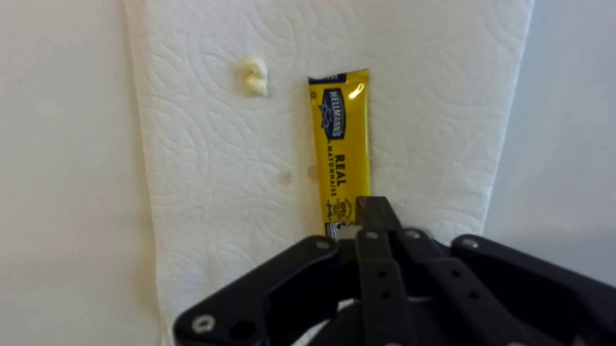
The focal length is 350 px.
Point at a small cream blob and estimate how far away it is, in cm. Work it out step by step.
Position in the image: (255, 77)
Opposite edges: (252, 56), (252, 94)
Size in pixels = 94 − 56 = 38 px
True size ≈ 1.8 cm
Depth = focal length × true size ÷ size in pixels = 350 × 1.8 ÷ 38 = 16.6 cm
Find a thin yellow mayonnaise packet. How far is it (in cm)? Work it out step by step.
Position in the image: (340, 143)
Opposite edges: (338, 74), (352, 222)
Size in pixels = √((352 − 338)² + (222 − 74)²) = 149 px
True size ≈ 7.8 cm
Depth = focal length × true size ÷ size in pixels = 350 × 7.8 ÷ 149 = 18.3 cm
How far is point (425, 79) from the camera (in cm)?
16.2
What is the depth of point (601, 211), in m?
0.19
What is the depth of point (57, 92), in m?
0.18
